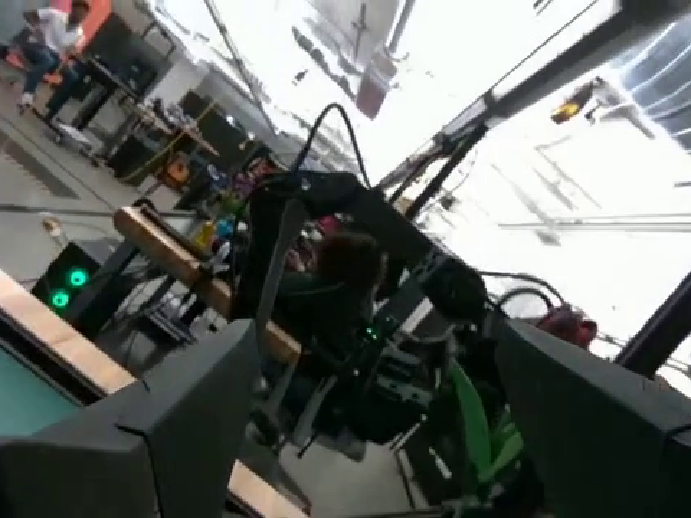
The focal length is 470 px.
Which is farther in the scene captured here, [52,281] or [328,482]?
[328,482]

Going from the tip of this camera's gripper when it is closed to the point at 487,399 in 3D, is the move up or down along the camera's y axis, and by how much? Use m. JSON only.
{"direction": "down", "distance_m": 0.093}

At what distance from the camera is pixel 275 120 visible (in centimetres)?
515.8

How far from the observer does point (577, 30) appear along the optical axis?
1.736 metres

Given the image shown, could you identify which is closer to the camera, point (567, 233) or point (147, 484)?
point (147, 484)

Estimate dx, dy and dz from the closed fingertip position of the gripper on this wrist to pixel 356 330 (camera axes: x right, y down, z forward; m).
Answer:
(0.033, 0.264, 1.749)

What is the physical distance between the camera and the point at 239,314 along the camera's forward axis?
56.1 centimetres

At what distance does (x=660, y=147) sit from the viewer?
9.886ft

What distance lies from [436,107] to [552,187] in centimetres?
130.6

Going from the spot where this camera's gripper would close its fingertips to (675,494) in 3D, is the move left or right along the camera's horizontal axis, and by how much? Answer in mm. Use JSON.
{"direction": "right", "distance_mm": 33}

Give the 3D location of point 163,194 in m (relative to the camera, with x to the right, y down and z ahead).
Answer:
(-2.158, -0.756, 5.488)

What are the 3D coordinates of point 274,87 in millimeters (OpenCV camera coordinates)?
(-783, -1880, 5102)

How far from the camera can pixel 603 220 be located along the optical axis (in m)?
4.074

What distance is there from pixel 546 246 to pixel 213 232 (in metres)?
3.974

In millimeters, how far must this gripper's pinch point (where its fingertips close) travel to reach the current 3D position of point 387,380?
297

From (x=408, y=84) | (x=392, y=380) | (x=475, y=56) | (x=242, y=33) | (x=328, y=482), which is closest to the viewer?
(x=392, y=380)

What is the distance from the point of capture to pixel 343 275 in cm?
180.6

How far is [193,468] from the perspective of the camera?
7.0cm

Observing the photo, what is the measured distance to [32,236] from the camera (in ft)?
9.552

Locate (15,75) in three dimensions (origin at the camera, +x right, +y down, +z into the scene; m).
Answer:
(-3.860, -2.142, 5.359)

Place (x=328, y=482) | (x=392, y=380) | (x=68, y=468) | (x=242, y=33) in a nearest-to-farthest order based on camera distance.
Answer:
1. (x=68, y=468)
2. (x=392, y=380)
3. (x=328, y=482)
4. (x=242, y=33)

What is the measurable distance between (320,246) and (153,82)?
4.291m

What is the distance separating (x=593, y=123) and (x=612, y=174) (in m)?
0.515

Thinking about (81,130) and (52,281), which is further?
(81,130)

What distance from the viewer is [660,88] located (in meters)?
2.157

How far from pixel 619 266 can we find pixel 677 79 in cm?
246.5

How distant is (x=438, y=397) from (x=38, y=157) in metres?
4.970
